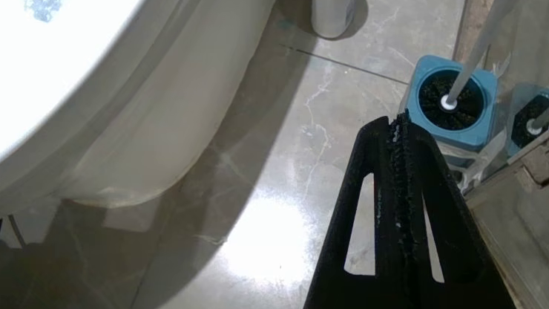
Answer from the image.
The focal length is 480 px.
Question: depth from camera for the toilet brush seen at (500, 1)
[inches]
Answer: 14.3

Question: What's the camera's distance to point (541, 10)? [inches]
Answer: 29.2

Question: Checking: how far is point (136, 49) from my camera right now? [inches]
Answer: 14.0

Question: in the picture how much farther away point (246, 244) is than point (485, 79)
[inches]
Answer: 5.3

